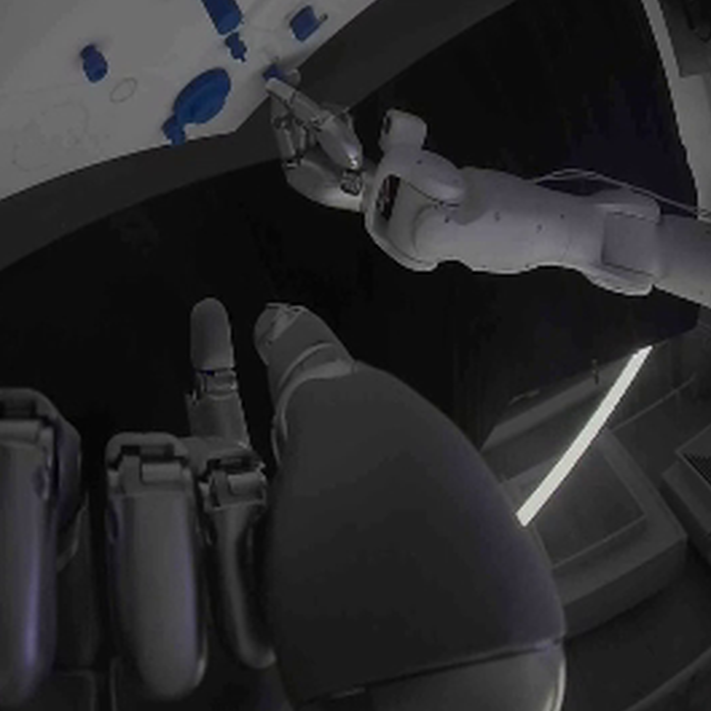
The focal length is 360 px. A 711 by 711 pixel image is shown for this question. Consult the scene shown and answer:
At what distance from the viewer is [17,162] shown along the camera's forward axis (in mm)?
155

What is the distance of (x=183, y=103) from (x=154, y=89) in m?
0.036

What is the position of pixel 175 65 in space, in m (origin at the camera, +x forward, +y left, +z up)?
(0.214, 0.122, 0.174)

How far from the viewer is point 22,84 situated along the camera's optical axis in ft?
0.366

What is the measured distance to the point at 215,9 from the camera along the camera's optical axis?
129mm

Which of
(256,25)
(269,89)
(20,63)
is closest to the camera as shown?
(20,63)

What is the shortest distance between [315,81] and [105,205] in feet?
0.995

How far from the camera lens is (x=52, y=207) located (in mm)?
246

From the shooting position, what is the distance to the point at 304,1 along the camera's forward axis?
9.17 inches

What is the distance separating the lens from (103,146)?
0.763 feet

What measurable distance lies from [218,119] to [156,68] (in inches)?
6.83

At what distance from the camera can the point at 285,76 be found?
34.0 centimetres

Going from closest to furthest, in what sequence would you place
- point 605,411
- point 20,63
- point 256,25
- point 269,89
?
point 20,63 < point 256,25 < point 269,89 < point 605,411

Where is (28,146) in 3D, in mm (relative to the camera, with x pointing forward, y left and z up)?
(153, 197, 114)

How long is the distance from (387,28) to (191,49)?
29.6 centimetres

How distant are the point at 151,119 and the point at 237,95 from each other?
10.8 cm

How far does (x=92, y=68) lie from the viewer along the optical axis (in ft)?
0.428

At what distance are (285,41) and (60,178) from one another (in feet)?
0.725

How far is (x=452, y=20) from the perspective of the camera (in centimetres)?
48.5

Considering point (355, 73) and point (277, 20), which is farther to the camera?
point (355, 73)

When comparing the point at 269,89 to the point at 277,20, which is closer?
the point at 277,20

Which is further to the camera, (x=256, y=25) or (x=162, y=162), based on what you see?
(x=162, y=162)

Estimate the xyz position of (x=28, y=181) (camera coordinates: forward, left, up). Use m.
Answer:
(0.181, 0.227, 0.110)
